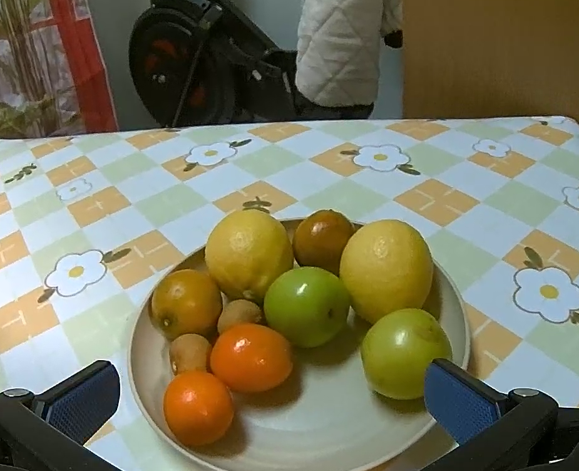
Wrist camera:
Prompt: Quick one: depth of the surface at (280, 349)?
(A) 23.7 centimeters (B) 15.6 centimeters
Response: A

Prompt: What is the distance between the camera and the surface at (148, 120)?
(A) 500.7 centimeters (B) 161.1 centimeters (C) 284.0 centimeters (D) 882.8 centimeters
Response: B

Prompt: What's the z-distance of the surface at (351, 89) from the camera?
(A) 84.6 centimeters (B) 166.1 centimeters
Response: A

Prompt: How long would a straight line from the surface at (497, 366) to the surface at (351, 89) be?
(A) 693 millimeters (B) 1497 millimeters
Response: A

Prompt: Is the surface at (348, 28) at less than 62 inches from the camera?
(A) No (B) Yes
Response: B

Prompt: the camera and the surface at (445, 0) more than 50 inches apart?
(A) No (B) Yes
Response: A

